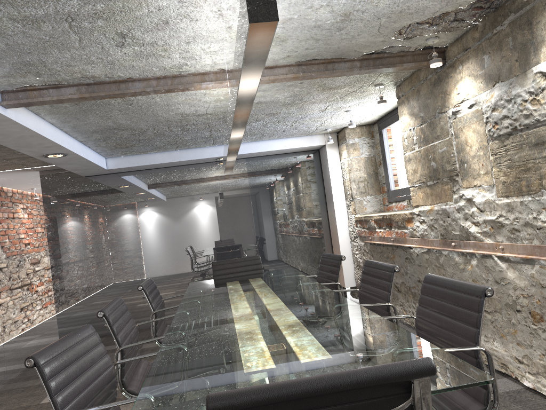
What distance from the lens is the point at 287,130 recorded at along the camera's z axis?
213 inches

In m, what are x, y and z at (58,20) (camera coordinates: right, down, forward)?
(-0.94, -0.81, 2.07)

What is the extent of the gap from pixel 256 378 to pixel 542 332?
1.90 m

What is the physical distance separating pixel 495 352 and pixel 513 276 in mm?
553

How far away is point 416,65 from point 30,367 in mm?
2831

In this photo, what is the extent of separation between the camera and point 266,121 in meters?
4.77

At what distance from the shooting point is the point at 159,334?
3260mm

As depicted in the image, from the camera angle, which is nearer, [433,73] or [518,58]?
[518,58]

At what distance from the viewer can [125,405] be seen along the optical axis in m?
3.33

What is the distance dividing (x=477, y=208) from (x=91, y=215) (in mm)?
4664

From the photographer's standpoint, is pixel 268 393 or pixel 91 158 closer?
pixel 268 393

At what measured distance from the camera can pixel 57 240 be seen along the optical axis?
233 inches

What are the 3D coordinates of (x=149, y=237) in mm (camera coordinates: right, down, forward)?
(-1581, 420, 6056)

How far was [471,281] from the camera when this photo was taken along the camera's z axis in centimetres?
320

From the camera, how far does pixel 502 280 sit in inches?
113

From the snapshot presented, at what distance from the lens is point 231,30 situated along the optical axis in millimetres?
2430

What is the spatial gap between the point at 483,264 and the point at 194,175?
401cm

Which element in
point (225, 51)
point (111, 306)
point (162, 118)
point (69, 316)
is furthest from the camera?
point (69, 316)

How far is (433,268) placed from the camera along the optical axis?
3.74 metres

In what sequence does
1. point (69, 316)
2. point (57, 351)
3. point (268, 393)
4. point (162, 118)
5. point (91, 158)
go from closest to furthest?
point (268, 393)
point (57, 351)
point (162, 118)
point (91, 158)
point (69, 316)

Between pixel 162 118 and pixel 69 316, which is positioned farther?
pixel 69 316

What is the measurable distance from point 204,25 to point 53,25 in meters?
0.68

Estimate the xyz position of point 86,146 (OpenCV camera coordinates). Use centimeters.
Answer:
(-190, -59, 481)
